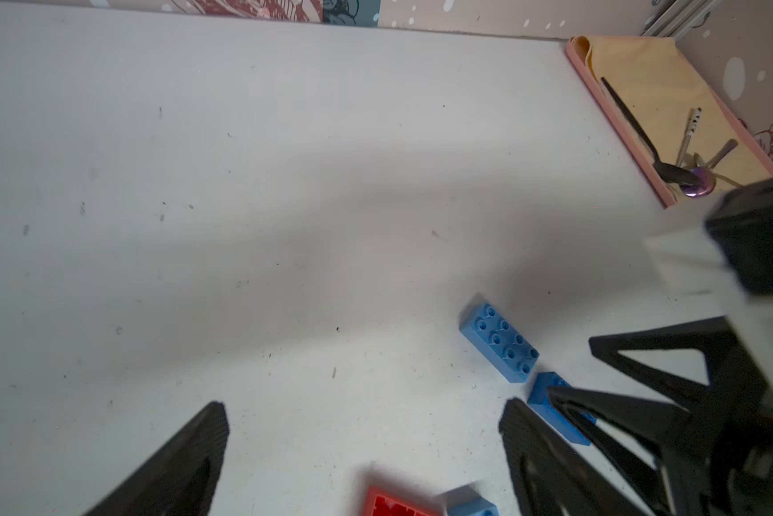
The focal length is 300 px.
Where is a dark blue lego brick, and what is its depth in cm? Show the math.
Position in the image: (509, 352)
Endpoints: (486, 358), (515, 329)
Size in the image = sqrt((515 - 486)^2 + (358 - 329)^2) = 41 px
Actual size: about 3.5 cm
Depth = focal length * actual size / size in the image = 300 * 3.5 / 41 = 25.6 cm
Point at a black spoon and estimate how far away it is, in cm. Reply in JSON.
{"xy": [671, 174], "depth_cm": 41.1}
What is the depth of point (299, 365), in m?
0.242
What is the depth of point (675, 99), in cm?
50.2
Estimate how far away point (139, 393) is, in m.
0.215
